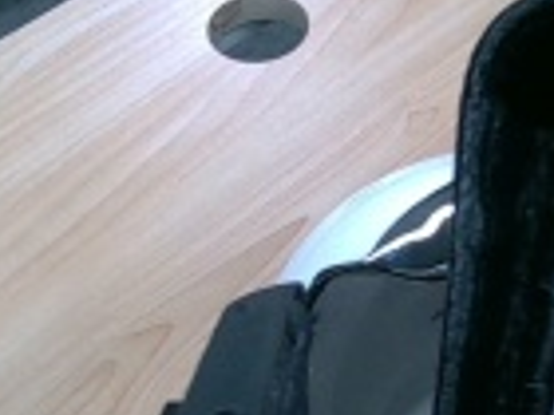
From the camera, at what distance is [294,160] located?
37.9 centimetres

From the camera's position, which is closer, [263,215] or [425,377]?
[425,377]

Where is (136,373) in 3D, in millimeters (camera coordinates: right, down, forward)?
(-52, 63, 324)

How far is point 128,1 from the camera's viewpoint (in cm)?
45.2

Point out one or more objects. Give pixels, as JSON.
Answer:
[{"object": "case", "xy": [544, 227]}]

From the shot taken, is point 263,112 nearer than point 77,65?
Yes

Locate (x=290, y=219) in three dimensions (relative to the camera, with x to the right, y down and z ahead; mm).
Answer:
(7, 6, 360)

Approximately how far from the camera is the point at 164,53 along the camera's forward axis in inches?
16.78

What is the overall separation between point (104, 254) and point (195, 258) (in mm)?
38

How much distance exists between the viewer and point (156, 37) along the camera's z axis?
43.4 cm

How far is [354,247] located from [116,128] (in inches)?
8.47

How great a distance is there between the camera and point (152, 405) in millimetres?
315

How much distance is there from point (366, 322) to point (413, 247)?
0.071 feet

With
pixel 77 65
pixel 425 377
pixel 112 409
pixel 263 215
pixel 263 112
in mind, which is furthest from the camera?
pixel 77 65

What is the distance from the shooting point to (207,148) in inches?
15.28

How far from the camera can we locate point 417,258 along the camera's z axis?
0.203m

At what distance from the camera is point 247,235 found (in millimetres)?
358

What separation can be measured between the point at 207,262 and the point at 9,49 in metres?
0.165
